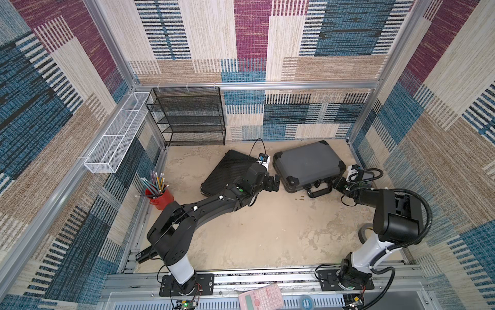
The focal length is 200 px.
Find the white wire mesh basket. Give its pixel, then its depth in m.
(108, 154), 0.721 m
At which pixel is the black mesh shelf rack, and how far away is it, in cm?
(183, 116), 111.3 cm
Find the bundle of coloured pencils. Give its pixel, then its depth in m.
(159, 187), 0.902 m
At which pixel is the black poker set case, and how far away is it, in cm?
(222, 173), 102.5 cm
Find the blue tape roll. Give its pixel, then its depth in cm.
(307, 303), 71.2 cm
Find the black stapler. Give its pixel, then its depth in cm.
(152, 251), 79.7 cm
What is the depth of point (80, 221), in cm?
65.8
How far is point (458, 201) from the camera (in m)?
0.62
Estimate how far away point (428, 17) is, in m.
0.71
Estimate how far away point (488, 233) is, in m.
0.55
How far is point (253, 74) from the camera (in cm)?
92.9
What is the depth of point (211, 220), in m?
0.56
